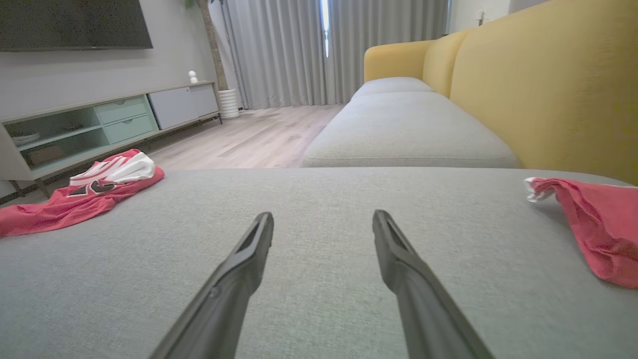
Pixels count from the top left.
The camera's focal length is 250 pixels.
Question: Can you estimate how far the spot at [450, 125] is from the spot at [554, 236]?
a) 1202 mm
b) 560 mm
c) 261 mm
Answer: b)

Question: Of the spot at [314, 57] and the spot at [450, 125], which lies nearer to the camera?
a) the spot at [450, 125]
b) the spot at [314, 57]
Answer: a)

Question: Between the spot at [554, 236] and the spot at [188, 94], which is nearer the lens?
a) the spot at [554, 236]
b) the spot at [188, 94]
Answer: a)

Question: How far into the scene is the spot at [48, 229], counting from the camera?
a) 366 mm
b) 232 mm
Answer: a)

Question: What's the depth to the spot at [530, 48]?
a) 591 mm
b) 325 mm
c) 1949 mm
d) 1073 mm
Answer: a)

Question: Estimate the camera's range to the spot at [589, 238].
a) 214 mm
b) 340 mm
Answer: a)

